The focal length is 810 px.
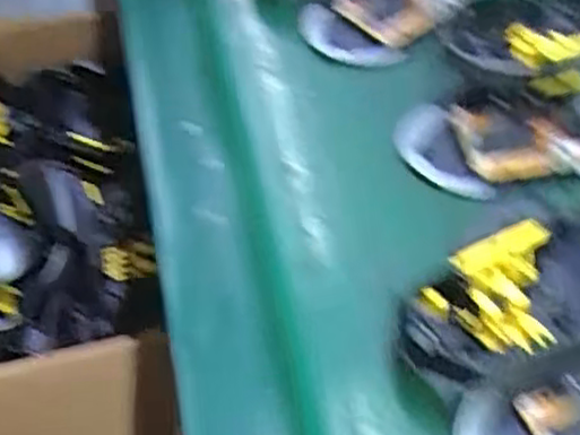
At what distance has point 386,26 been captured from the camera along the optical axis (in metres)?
0.485

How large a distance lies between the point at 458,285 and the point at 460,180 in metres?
0.089

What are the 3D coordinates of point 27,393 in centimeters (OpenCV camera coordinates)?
(-16.0, 10.8, 48.4)

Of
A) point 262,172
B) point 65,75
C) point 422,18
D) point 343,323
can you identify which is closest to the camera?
point 343,323

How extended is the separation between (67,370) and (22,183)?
0.204 metres

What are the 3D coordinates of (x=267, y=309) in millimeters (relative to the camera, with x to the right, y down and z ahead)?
(-11, 43, 379)

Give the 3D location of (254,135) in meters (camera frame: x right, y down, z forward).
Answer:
(-0.019, -0.045, 0.442)

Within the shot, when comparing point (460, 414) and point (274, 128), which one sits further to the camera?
point (274, 128)

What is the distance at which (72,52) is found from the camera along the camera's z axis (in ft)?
2.335

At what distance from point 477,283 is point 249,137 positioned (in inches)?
6.04

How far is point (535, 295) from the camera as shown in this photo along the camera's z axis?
36.6cm

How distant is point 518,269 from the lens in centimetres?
36.2

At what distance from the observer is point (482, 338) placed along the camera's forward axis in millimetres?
355

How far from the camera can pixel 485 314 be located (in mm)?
350

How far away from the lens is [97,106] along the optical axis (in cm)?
74.5

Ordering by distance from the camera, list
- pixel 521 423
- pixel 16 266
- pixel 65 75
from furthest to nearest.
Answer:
pixel 65 75 > pixel 16 266 > pixel 521 423

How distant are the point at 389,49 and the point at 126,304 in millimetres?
249

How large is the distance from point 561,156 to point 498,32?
0.091 metres

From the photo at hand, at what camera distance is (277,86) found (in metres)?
0.468

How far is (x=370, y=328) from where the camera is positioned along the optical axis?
0.372 m

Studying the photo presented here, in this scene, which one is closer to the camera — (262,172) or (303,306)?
(303,306)

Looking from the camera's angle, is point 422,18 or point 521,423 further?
point 422,18

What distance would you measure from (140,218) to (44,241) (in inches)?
2.87
